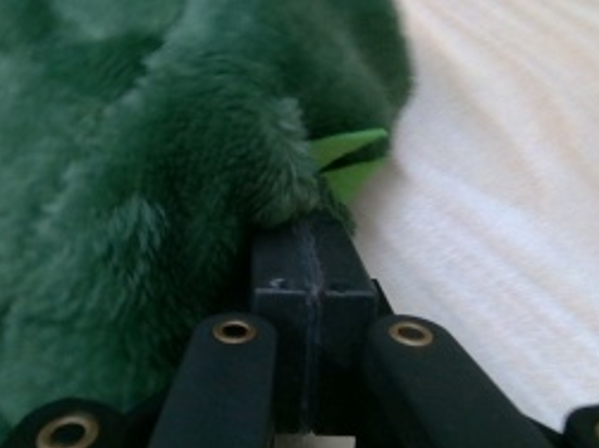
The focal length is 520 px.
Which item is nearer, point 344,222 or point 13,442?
point 13,442

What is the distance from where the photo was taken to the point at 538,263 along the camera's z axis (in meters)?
0.13

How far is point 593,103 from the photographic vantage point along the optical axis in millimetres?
143

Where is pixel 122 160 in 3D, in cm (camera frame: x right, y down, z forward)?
(-2.7, -1.0, 7.8)

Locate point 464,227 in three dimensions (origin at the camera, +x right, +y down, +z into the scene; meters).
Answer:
(0.040, 0.001, 0.133)

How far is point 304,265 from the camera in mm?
82

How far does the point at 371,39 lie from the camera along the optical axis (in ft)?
0.39

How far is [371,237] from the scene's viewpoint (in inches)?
5.31

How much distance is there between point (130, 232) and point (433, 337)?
0.05 meters

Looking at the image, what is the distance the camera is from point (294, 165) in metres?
0.09

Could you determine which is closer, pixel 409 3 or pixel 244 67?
pixel 244 67

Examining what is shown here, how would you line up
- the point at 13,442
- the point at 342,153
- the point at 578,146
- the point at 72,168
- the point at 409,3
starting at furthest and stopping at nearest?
the point at 409,3 → the point at 578,146 → the point at 342,153 → the point at 72,168 → the point at 13,442

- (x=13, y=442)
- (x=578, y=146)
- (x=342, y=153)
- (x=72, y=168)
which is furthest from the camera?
(x=578, y=146)

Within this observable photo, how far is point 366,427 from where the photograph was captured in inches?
2.96

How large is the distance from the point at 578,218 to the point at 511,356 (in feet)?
0.12

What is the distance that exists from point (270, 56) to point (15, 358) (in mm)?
64

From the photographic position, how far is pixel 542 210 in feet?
0.44

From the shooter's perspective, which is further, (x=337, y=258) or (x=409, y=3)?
(x=409, y=3)

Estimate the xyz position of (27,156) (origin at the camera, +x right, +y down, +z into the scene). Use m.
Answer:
(-0.043, -0.011, 0.078)

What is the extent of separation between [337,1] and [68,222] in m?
0.07

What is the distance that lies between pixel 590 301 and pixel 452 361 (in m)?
0.07

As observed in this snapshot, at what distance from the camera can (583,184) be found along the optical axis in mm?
134
